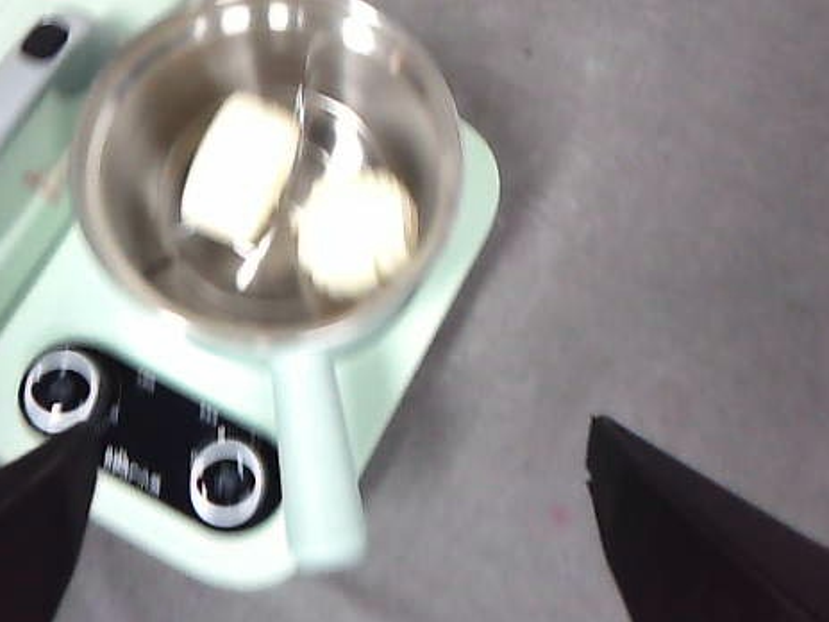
### Give me the side offset to the smooth cream block near 242,172, measured from the fingertips. Use mm.
Probably 42 millimetres left.

### Robot self-check: advance 100 millimetres in gripper direction; still short of the smooth cream block near 242,172?
Yes.

